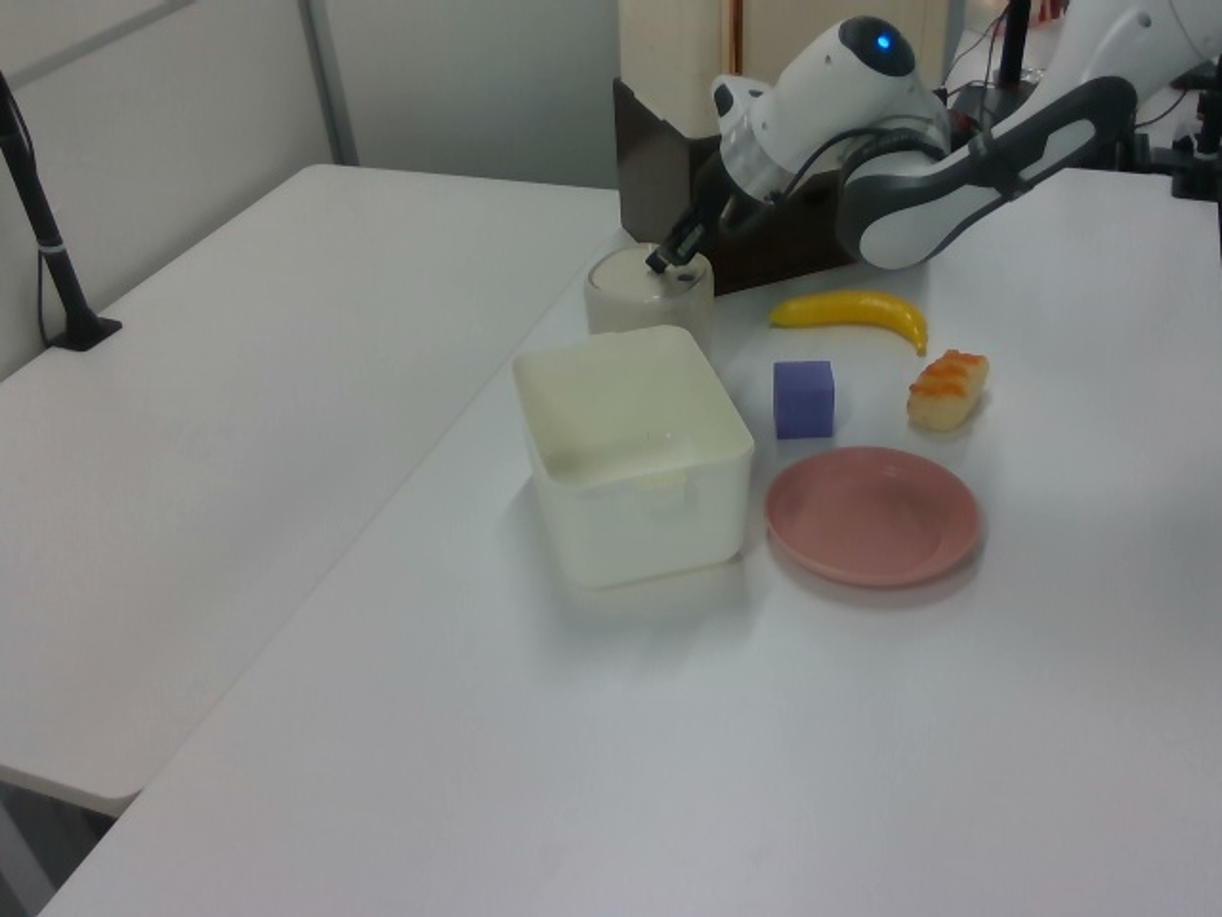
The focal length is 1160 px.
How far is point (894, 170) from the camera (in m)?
1.00
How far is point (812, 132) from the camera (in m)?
1.03
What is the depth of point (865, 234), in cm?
101.4
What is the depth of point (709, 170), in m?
1.13
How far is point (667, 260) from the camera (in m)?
1.24
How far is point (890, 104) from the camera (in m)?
1.01
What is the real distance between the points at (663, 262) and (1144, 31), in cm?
51.4
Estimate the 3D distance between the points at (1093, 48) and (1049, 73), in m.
0.04
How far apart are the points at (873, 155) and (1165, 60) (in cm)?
23.7
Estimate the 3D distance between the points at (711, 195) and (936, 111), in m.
0.22
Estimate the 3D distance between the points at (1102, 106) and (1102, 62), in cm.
3.3
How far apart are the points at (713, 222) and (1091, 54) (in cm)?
37.6
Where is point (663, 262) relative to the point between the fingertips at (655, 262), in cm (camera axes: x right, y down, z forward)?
0.7, 0.4, -2.4
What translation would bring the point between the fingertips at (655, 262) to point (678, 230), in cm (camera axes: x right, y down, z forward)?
2.1, -2.3, -6.4
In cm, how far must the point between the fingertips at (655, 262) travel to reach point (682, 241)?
10.5
